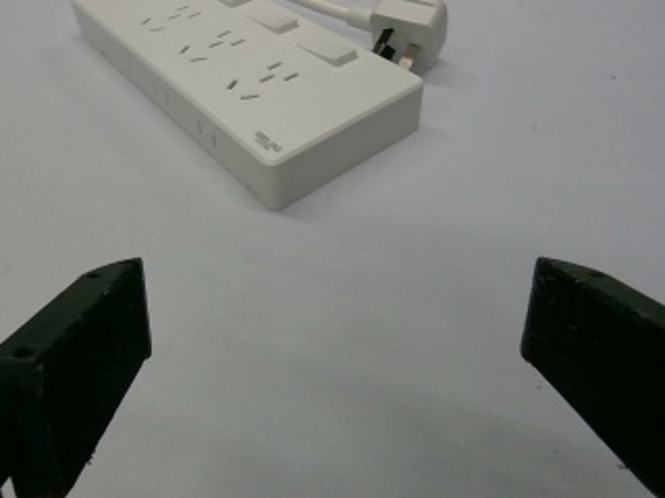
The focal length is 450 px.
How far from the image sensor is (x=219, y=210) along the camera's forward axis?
0.183m

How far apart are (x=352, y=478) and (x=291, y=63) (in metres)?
0.175

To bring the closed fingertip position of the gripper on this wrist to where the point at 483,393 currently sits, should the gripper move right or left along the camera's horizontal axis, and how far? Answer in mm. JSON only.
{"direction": "right", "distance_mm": 45}

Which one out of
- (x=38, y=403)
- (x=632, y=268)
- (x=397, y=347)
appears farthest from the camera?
(x=632, y=268)

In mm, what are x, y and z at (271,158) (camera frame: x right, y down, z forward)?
(-23, -34, 168)

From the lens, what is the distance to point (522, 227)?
18.0 cm

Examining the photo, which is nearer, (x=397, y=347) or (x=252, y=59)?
(x=397, y=347)

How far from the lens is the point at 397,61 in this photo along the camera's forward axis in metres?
0.246

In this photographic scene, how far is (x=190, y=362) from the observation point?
0.463 feet

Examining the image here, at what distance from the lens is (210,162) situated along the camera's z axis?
0.202 m

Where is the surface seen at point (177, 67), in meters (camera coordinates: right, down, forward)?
(-0.074, -0.087, 0.210)

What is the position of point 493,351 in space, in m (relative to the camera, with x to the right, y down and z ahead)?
(0.050, 0.032, 0.147)

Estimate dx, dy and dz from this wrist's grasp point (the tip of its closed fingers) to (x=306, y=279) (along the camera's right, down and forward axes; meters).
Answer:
(-0.009, 0.004, 0.050)

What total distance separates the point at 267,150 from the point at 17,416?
0.130m

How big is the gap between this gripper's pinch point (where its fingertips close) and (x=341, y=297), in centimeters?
4.7

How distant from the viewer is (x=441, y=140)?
0.700 feet

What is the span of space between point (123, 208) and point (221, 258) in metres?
0.053

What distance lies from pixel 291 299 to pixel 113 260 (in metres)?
0.071

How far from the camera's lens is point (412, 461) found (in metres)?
0.126

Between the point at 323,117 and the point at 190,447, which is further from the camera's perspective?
the point at 323,117

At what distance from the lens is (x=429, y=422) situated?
132mm

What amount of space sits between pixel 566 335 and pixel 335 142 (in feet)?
0.390

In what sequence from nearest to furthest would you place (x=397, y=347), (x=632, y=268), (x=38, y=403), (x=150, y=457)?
(x=38, y=403) → (x=150, y=457) → (x=397, y=347) → (x=632, y=268)

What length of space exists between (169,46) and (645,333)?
229mm

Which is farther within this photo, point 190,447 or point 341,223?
point 341,223

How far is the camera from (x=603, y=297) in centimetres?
8.1

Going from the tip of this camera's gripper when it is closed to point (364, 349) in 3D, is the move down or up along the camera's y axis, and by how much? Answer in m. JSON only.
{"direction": "down", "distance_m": 0.026}
